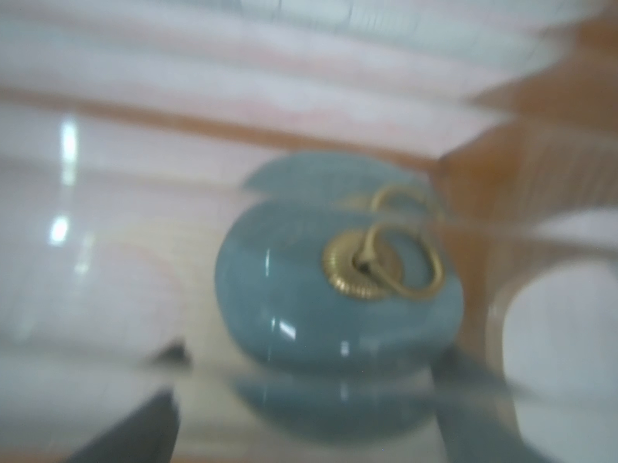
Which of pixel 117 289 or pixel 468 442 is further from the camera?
pixel 117 289

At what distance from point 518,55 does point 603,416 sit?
297 millimetres

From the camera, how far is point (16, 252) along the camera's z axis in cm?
14.8

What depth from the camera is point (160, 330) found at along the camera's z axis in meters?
0.148

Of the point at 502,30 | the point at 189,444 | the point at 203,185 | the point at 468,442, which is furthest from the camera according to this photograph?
the point at 502,30

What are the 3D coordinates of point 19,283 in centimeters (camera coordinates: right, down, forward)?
(-16.3, 2.7, 14.4)

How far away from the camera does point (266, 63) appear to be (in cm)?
21.8

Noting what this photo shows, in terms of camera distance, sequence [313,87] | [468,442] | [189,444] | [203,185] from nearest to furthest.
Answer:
1. [468,442]
2. [189,444]
3. [203,185]
4. [313,87]

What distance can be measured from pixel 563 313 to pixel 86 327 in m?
0.311

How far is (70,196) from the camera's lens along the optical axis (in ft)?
0.527

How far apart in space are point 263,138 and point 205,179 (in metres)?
0.052

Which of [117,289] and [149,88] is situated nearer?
[117,289]

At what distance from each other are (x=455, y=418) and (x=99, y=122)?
249 mm

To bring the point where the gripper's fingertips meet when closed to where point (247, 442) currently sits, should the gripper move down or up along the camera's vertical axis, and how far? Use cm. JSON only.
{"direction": "down", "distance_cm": 5.6}

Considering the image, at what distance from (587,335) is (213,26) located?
1.212 ft

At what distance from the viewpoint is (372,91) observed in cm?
22.6

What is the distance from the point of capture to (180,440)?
0.136 meters

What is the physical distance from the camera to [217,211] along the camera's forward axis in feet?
0.565

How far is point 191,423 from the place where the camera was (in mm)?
138

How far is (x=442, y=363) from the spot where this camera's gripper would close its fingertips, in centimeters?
10.5

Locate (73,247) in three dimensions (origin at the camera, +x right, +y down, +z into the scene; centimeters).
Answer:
(-14.1, 0.9, 15.3)

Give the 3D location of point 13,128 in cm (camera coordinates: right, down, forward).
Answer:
(-19.5, -6.3, 16.7)

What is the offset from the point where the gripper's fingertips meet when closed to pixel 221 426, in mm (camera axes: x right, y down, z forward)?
(-46, 48, 44)

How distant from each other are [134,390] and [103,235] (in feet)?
0.280

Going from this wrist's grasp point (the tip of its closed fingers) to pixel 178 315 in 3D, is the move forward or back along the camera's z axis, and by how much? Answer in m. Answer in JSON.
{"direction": "forward", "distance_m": 0.056}

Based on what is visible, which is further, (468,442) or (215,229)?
(215,229)

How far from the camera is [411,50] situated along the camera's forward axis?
24.8 centimetres
